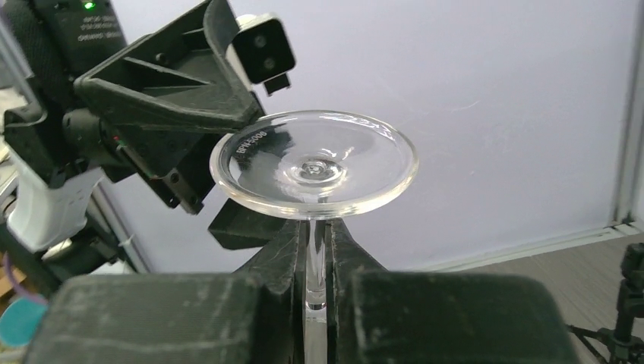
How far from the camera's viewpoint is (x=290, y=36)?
1.753ft

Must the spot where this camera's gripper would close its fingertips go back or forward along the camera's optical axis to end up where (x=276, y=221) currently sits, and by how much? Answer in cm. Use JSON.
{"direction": "forward", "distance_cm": 4.0}

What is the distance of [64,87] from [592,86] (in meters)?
0.760

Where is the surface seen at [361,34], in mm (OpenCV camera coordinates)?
(61, -244, 537)

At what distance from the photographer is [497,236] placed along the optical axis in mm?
711

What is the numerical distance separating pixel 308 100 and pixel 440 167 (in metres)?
0.286

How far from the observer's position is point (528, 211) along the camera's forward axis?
687 millimetres

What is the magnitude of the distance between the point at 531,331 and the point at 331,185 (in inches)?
3.12

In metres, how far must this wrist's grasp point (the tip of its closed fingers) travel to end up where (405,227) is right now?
0.578

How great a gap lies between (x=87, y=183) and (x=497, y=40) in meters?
0.625

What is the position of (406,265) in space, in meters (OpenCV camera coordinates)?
(0.186, 0.186, 0.736)

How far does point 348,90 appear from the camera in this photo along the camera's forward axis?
57.4cm

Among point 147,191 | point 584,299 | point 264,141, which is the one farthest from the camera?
point 147,191

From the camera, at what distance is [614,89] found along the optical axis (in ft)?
1.923

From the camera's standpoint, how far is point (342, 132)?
13.0 centimetres

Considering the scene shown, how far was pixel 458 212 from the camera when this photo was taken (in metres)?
0.683

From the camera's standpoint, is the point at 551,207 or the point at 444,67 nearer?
the point at 444,67

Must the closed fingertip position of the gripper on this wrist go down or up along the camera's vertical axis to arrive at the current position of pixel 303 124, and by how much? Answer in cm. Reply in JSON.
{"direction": "up", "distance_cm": 4.1}

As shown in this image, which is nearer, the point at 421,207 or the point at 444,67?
the point at 444,67

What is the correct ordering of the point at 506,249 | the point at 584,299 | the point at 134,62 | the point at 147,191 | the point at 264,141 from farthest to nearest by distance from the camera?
the point at 506,249 → the point at 147,191 → the point at 584,299 → the point at 134,62 → the point at 264,141

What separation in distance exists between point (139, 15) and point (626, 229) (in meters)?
0.975

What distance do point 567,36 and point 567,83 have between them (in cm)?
8.2

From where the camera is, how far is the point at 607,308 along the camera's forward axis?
0.495 m

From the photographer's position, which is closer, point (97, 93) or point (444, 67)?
point (97, 93)

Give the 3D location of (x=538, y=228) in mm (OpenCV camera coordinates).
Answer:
(466, 99, 705)

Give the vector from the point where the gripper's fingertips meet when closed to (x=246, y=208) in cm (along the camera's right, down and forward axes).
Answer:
(-4.5, -0.1, 5.4)

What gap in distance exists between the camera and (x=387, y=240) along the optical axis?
706 mm
